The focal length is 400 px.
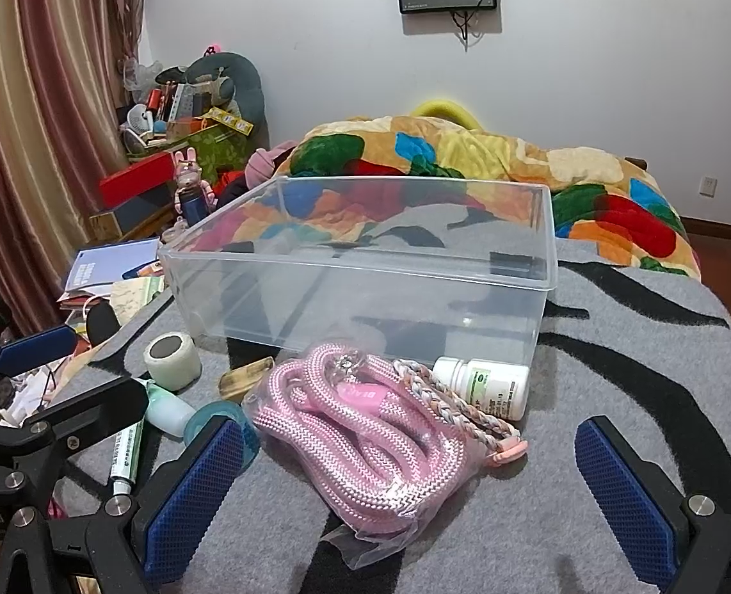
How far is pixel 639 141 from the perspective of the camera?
1.35 meters

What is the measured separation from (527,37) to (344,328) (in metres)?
1.66

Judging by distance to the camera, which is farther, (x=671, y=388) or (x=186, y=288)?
(x=186, y=288)

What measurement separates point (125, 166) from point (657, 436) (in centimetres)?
218.3

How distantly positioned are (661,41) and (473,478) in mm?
1861

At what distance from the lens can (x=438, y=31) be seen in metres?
1.39

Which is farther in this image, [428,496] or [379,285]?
[379,285]

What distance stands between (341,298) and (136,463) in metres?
0.15

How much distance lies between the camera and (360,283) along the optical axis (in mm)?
209

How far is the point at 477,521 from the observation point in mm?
146

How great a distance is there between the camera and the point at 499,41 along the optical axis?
1.34 meters

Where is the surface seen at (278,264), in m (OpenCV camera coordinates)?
(-0.050, -0.019, 0.223)

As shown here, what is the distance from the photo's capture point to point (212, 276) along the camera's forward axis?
0.826ft

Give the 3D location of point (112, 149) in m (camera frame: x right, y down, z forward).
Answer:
(-1.279, -0.736, 1.585)

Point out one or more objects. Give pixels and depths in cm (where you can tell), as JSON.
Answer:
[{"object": "white pill bottle", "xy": [486, 385], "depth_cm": 18.3}, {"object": "bagged pink rope", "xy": [370, 442]}, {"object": "tan block", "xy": [245, 376], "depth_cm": 23.5}, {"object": "clear plastic bin", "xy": [365, 283]}, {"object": "white gauze roll", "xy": [172, 361], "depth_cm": 23.6}]

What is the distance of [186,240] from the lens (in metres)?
0.28

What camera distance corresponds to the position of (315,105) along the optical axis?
1769 millimetres

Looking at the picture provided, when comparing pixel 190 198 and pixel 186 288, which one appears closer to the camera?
pixel 186 288
